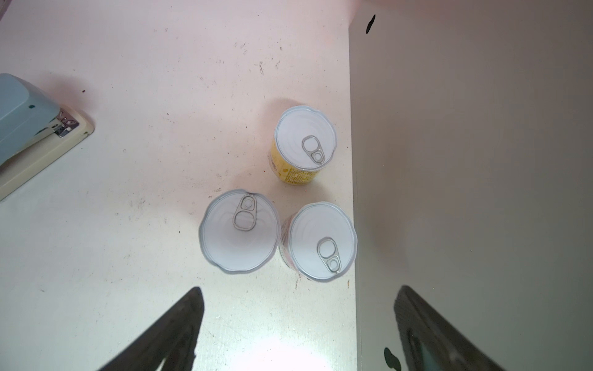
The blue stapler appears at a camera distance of 8.4 inches.
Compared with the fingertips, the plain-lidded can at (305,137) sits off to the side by 0.4 inches right.
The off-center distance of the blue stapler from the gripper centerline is 9.9 inches left.
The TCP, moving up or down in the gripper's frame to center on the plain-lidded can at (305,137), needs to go 1.0 inches up.
